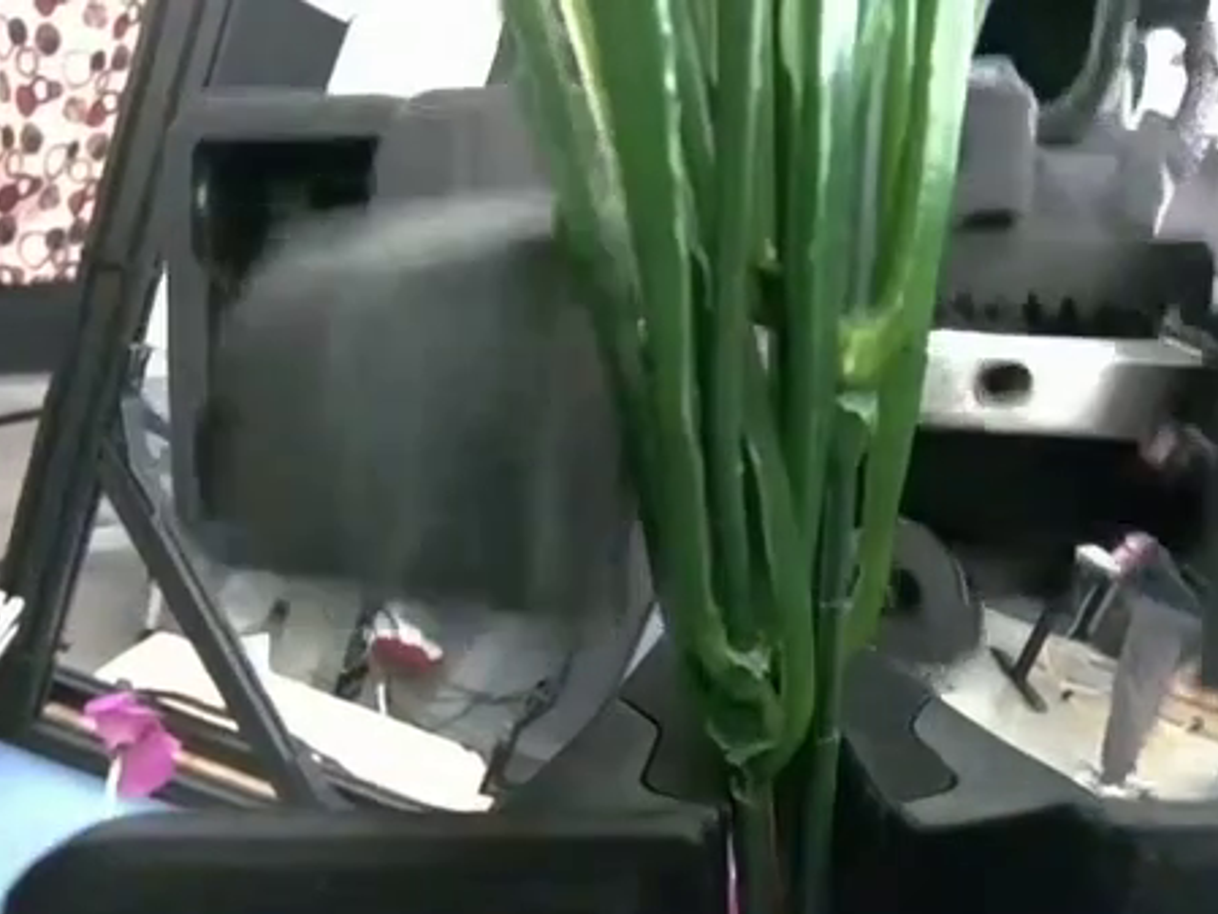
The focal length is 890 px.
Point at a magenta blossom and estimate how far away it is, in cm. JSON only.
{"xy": [134, 736], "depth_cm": 24.9}
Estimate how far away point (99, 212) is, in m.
0.54
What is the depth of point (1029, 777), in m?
0.06
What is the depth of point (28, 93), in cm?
278.7
